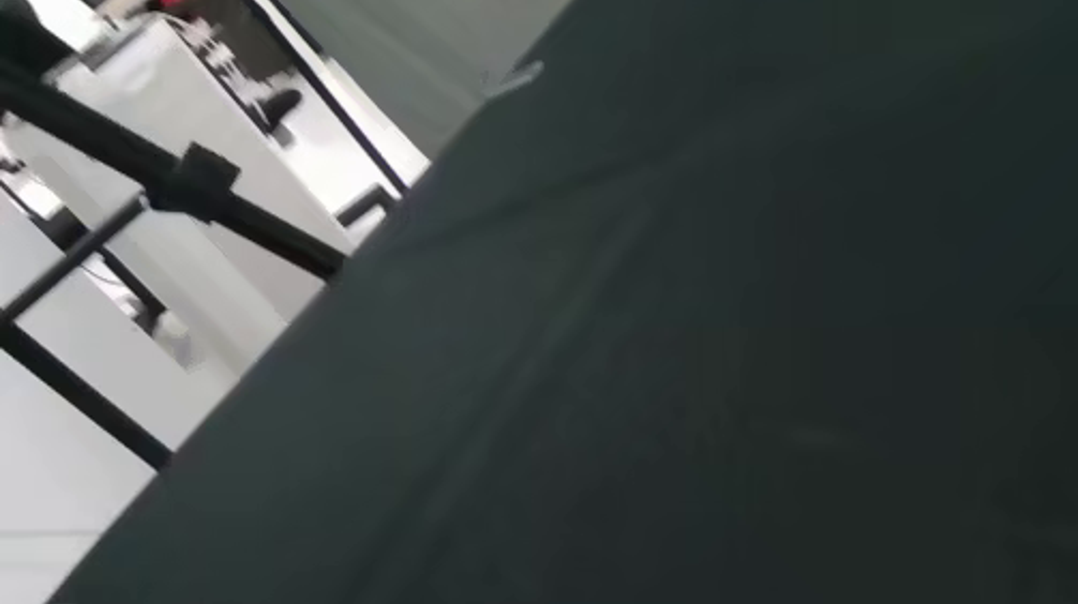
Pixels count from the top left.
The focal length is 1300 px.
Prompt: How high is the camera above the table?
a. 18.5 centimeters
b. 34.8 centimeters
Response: a

